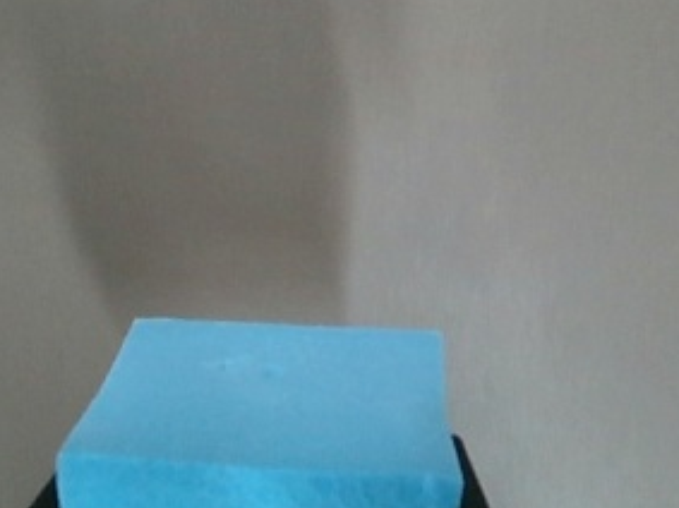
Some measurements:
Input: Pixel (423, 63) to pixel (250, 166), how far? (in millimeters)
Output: 52 mm
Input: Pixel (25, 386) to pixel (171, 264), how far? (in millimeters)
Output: 54 mm
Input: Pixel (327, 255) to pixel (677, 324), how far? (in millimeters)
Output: 100 mm
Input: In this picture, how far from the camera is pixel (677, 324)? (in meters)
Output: 0.263 m
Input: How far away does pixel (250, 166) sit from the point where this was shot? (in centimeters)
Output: 24.4 cm
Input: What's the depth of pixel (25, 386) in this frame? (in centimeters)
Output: 26.0 cm
